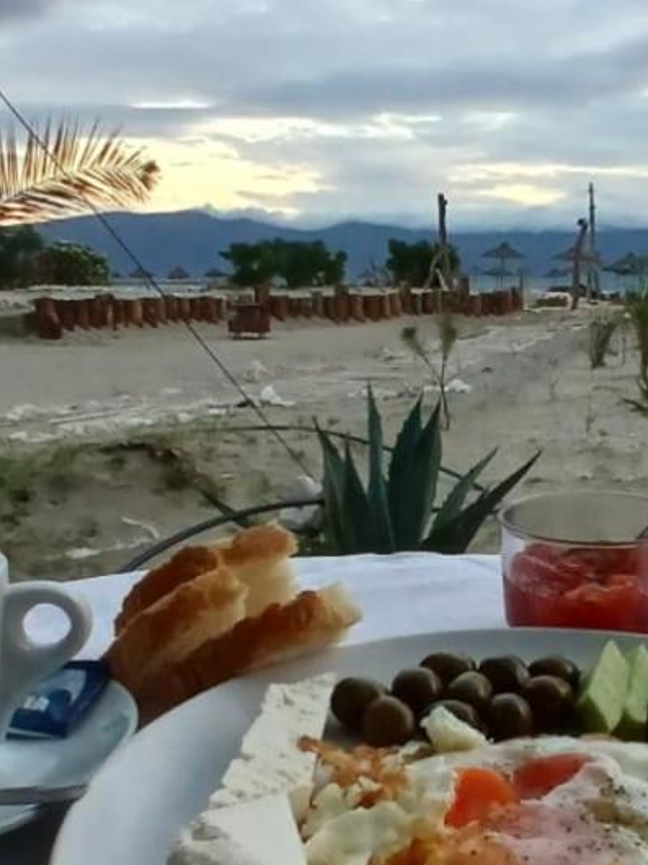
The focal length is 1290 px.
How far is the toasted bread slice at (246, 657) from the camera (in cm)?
49.2
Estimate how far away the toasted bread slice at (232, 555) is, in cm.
53.0
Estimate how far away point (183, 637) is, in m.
0.484
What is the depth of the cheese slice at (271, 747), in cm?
41.1
